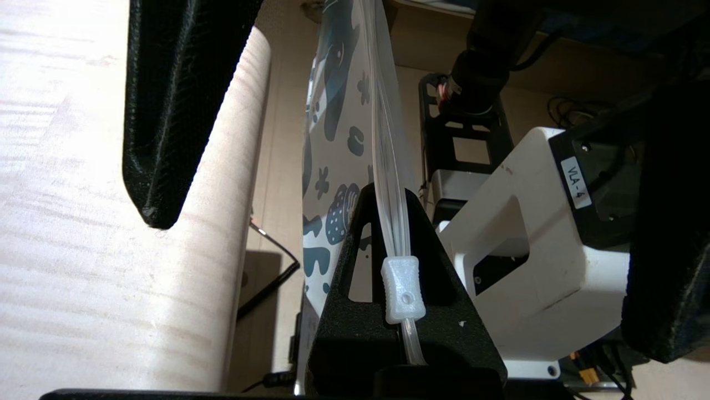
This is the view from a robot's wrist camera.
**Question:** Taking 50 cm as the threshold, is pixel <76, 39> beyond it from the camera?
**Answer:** no

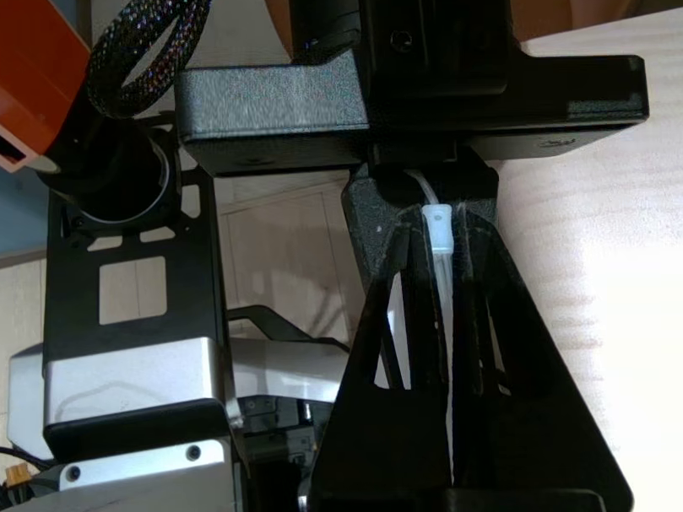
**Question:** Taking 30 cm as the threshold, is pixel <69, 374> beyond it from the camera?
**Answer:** yes

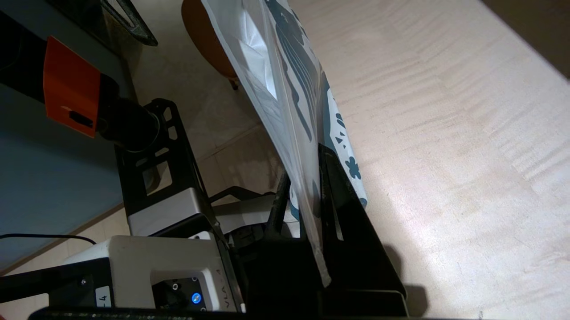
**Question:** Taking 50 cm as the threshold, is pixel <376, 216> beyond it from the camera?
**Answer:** no

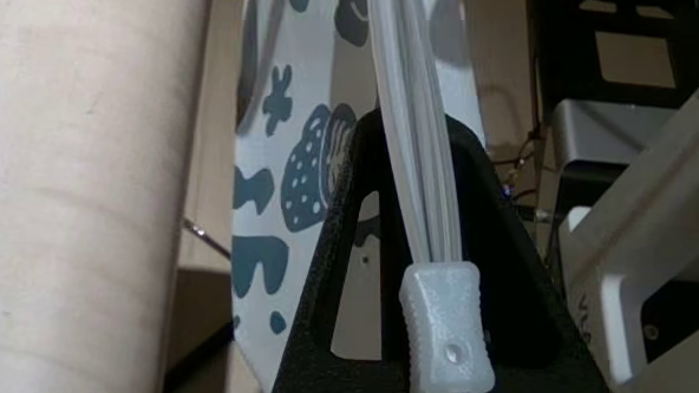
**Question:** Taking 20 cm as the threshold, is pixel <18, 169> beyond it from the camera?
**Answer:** yes

